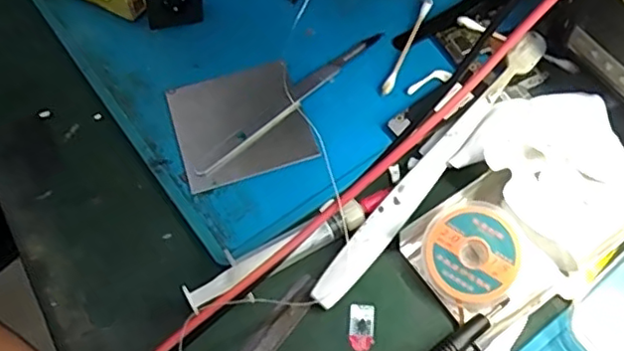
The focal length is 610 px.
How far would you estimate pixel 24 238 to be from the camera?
0.294 meters

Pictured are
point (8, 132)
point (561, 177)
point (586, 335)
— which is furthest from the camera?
point (8, 132)

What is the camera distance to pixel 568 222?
28.3cm

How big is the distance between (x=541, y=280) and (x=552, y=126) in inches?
3.00

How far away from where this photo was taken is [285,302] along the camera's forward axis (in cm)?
27.6

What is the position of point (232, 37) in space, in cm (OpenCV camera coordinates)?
(-4.6, -7.9, 35.1)

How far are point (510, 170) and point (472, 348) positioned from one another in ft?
0.266

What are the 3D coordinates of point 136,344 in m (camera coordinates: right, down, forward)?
(-0.077, 0.074, 0.276)

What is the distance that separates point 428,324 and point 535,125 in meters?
0.108

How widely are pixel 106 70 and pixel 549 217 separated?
0.809ft

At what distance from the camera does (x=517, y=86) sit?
0.322 metres

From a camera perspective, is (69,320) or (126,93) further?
(126,93)

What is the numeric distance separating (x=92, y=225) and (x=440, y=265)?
167mm

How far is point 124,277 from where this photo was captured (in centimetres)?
28.8

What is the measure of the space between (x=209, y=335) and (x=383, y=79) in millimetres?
159

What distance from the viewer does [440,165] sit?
0.296 metres

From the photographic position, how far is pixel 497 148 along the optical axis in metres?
0.285

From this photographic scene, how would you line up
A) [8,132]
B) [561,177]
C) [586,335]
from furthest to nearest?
[8,132] > [561,177] > [586,335]

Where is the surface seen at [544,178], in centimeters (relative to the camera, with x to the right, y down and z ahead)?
(10.9, 0.1, 28.4)

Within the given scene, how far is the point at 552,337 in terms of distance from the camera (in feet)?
0.854

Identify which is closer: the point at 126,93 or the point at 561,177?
the point at 561,177

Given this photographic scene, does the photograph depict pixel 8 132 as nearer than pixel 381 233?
No

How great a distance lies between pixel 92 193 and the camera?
0.310m
